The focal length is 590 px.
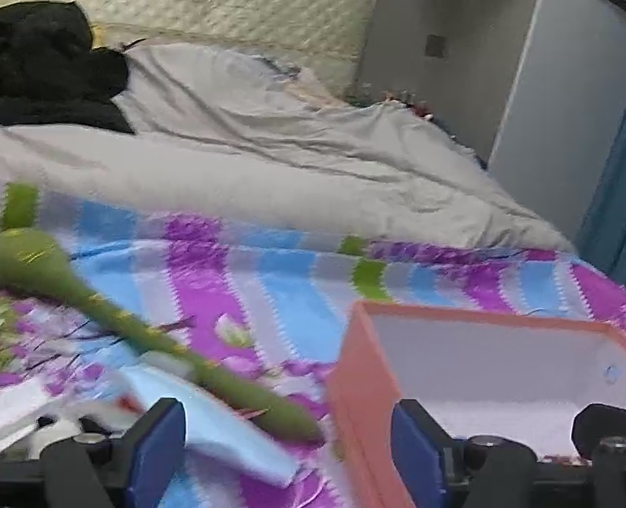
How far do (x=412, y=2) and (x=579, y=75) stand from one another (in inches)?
28.93

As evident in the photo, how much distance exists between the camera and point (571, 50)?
205.1 centimetres

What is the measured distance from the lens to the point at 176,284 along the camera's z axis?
2.326ft

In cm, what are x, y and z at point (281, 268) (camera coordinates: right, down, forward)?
(-4.2, 1.9, 79.3)

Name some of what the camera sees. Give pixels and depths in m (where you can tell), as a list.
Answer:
- grey duvet (212, 151)
- green plush club (134, 328): 0.584 m
- wardrobe (512, 17): 2.013 m
- light blue face mask (212, 435): 0.456 m

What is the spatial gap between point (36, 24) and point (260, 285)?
72.6 centimetres

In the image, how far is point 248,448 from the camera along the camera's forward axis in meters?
0.459

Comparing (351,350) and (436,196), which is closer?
(351,350)

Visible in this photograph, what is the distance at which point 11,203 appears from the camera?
0.685 meters

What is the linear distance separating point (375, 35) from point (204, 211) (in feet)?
5.522

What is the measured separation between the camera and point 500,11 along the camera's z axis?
6.791ft

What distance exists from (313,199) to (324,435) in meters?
0.427

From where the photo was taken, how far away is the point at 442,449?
0.104m

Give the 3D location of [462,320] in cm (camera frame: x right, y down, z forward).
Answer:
(15.5, 6.8, 59.2)

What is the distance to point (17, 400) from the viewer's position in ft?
1.526

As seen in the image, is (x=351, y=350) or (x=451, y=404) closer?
(x=351, y=350)

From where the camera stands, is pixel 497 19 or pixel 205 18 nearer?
pixel 205 18

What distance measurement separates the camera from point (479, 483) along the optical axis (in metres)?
0.084
